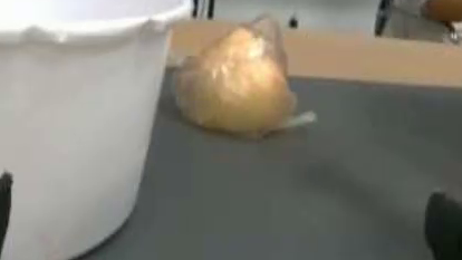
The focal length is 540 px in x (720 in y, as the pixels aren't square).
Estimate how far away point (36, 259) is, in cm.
27.6
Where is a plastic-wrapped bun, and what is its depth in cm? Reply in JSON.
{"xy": [232, 88], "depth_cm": 42.3}
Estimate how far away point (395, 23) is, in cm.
218.7
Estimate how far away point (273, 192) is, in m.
0.400
